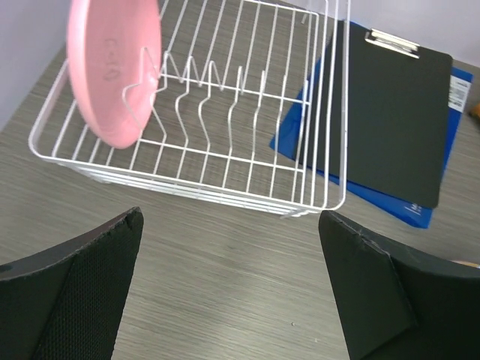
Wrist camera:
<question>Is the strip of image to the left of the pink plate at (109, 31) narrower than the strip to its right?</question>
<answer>Yes.</answer>
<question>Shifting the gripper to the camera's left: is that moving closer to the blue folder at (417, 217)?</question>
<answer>No.</answer>
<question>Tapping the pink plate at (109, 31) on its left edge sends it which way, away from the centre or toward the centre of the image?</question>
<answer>Toward the centre.</answer>
